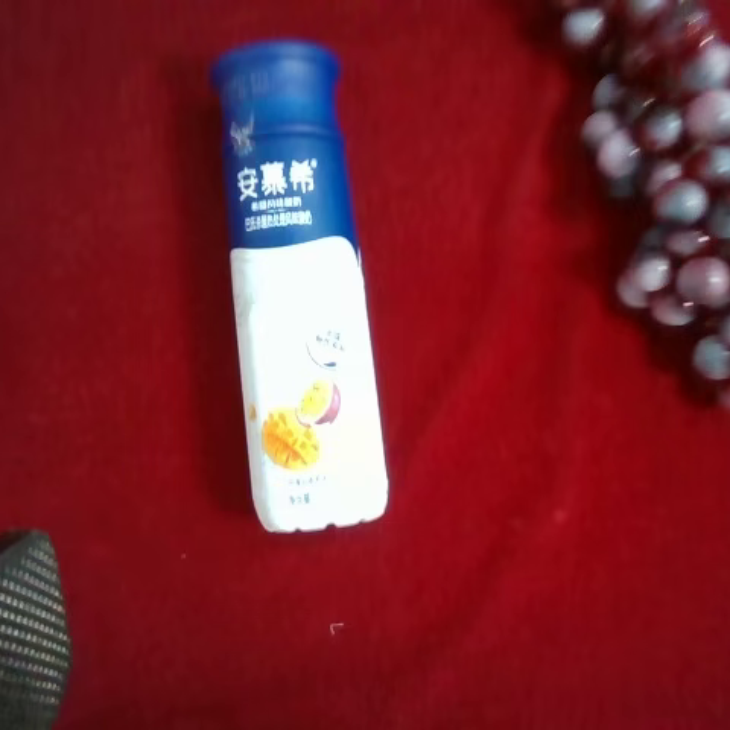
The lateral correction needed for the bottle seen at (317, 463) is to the left.
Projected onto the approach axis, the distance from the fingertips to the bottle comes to 18.5 cm.
